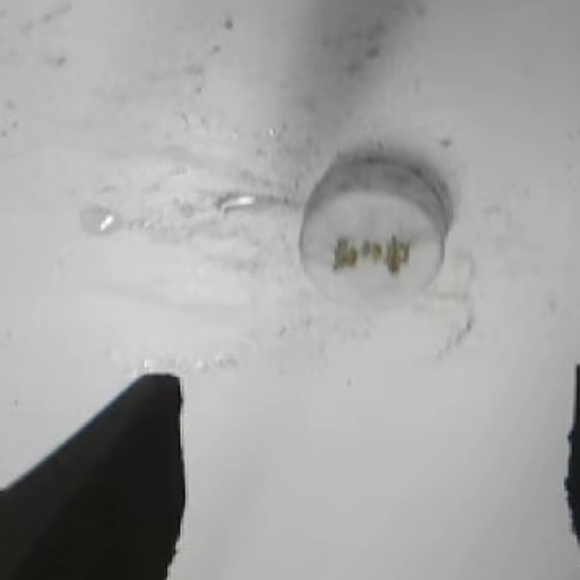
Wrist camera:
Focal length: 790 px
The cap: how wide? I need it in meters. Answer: 0.029 m
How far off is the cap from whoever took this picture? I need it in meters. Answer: 0.156 m
